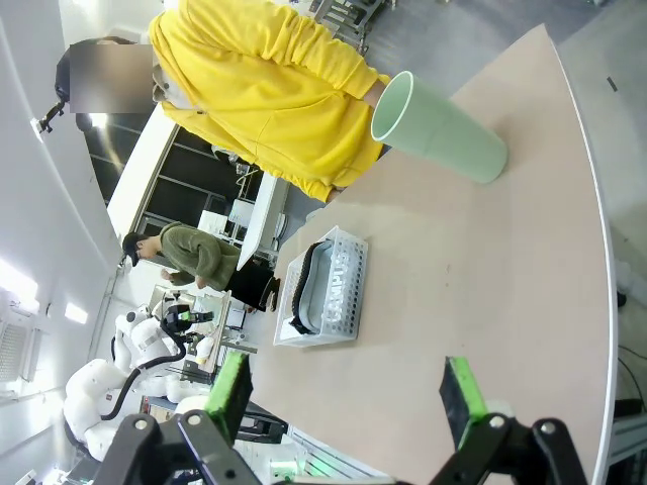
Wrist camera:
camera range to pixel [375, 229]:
69.3 centimeters
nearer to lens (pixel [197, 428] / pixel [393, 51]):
Pixel [197, 428]
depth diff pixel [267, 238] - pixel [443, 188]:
164.9 centimeters
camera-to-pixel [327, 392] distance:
67.6 centimeters
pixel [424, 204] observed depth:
55.9 centimeters
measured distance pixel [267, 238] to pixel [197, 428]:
210.6 centimeters
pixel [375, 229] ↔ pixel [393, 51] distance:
331.4 centimeters
